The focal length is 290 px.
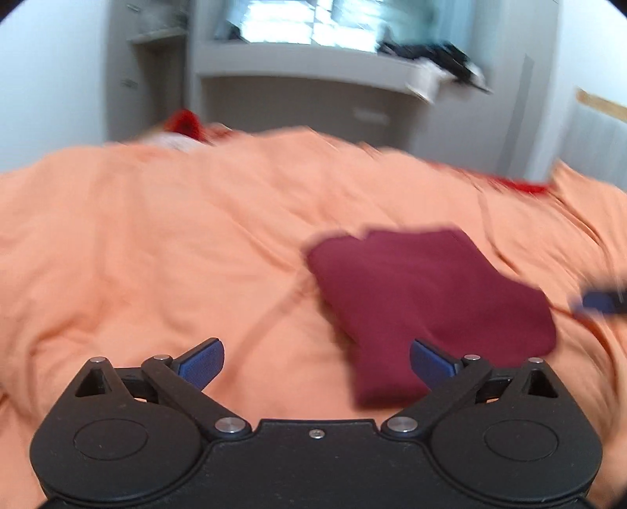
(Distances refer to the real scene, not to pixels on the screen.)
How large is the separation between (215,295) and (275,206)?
0.795 feet

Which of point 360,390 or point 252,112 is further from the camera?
point 252,112

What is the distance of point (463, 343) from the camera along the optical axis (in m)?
0.225

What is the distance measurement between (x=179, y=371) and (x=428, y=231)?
379mm

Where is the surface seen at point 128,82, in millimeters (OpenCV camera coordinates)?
(-1225, -1238, 1324)

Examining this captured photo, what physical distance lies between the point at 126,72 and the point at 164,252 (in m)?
1.877

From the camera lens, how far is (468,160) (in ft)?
5.554

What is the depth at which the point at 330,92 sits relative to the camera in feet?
6.181

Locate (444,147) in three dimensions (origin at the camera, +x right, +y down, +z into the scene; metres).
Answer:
(0.830, -0.798, 1.652)

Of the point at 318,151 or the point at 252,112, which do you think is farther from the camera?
the point at 252,112

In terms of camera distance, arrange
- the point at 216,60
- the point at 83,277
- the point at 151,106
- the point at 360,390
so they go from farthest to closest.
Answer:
the point at 151,106
the point at 216,60
the point at 83,277
the point at 360,390

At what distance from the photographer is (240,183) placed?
51.4cm

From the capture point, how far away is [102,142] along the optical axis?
1.311 metres

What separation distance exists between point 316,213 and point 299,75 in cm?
139.3

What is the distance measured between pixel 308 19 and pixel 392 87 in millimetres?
1055

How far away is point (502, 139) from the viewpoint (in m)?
1.574

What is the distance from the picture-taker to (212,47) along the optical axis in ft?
4.108

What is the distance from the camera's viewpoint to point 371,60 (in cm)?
134.0

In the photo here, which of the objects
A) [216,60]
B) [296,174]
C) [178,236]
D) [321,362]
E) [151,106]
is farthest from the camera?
[151,106]

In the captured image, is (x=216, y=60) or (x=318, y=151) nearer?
(x=318, y=151)

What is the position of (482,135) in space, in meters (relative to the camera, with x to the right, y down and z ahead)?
(1.105, -0.900, 1.572)

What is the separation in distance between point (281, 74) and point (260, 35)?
0.842 meters

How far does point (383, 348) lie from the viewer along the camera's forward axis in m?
0.215
